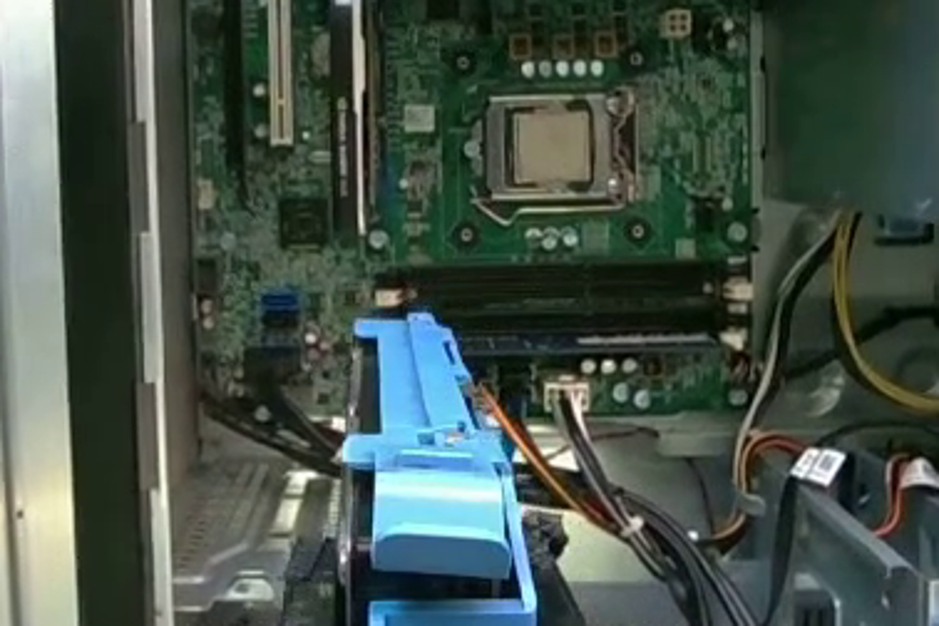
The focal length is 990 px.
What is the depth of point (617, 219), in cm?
42.8
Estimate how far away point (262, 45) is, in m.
0.43
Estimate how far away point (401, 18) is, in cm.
42.7
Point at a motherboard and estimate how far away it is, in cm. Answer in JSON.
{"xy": [475, 120], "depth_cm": 42.7}
